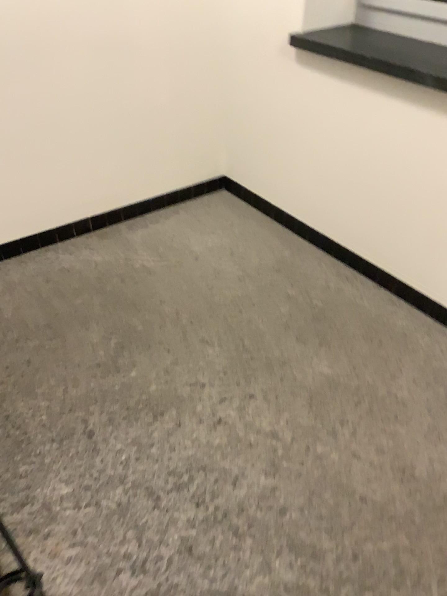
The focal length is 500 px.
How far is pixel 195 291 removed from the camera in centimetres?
243

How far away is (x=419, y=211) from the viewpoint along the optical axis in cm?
210

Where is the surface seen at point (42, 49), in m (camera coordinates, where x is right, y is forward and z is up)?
(-0.80, 2.21, 1.08)

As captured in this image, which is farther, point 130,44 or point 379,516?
point 130,44

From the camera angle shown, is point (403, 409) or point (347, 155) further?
point (347, 155)

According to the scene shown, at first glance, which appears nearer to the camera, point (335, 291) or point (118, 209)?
point (335, 291)

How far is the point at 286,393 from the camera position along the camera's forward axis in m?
1.93

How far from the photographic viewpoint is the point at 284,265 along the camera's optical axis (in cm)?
260

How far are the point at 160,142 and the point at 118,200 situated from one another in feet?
1.35

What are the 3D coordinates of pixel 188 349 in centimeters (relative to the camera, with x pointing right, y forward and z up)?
(-15, 212, -25)

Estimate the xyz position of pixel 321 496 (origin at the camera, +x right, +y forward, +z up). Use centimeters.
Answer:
(32, 160, -66)

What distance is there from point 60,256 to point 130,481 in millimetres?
1419

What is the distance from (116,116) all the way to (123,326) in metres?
1.13

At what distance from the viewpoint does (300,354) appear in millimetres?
2098

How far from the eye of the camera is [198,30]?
264 centimetres

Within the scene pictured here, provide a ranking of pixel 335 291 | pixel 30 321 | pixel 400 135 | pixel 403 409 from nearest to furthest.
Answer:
pixel 403 409
pixel 400 135
pixel 30 321
pixel 335 291

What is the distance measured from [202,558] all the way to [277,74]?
85.4 inches

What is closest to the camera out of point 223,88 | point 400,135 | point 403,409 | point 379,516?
point 379,516

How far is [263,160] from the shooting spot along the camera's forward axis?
2.84 metres

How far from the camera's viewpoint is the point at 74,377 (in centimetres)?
199

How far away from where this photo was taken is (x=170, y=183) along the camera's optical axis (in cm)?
304

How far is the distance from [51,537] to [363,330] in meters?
1.46

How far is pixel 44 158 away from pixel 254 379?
1.51 m
